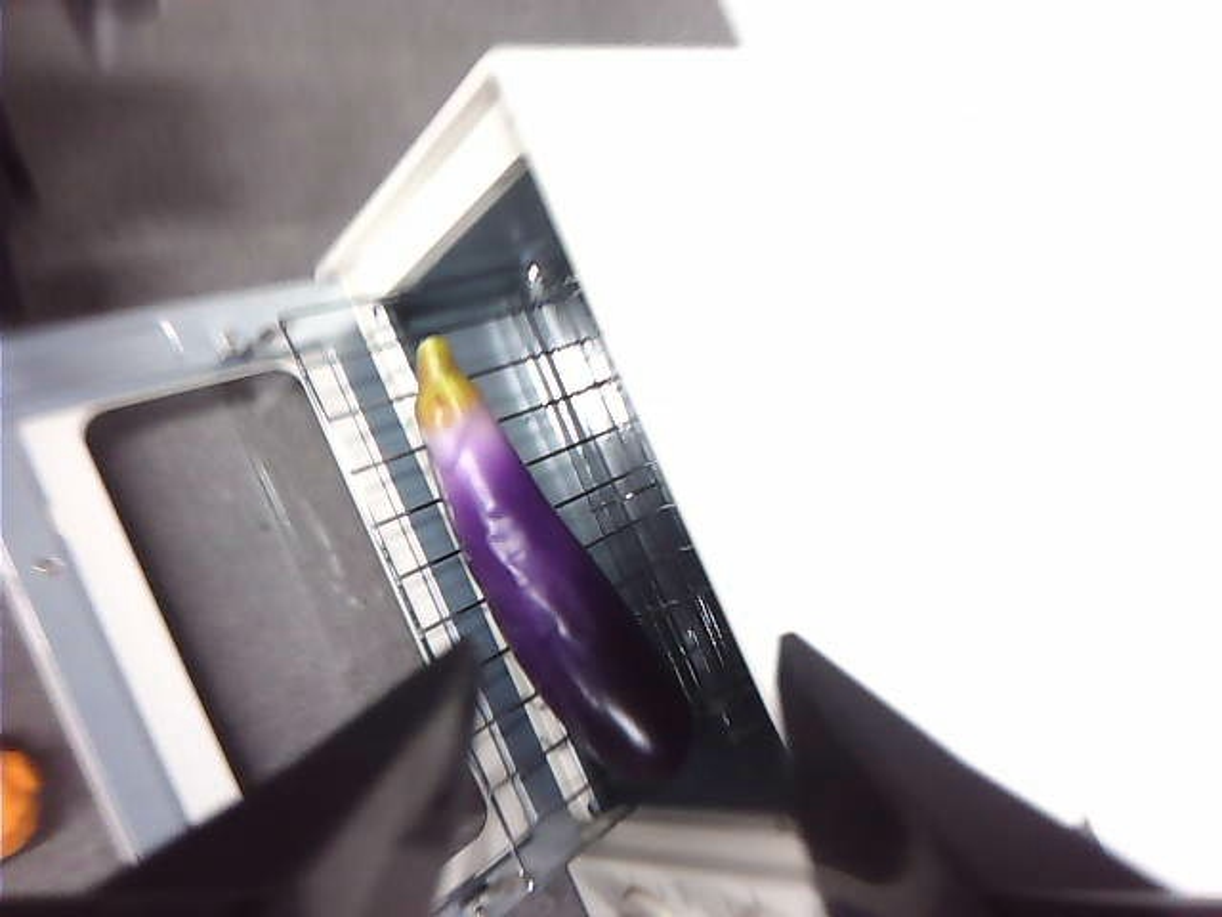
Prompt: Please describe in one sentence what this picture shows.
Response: A purple eggplant with a yellowish stem end rests on the wire rack of an open white toaster oven, with two dark gripper jaws in the foreground.

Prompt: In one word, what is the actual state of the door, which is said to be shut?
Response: Open.

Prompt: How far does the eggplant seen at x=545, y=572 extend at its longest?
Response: 7.0 inches.

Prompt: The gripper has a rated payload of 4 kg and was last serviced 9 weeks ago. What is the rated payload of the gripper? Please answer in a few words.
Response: 4 kg.

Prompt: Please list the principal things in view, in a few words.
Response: Eggplant, white toaster oven, wire rack, dark gripper jaws, blurry orange object.

